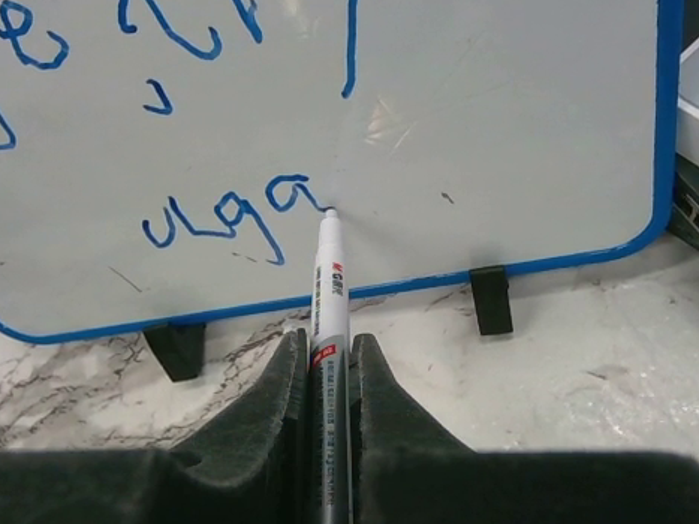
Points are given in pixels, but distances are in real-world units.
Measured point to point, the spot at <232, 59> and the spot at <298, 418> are 4.6 in apart.
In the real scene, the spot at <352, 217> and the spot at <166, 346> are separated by 4.3 in, point to point.
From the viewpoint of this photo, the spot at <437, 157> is 7.5 in away.
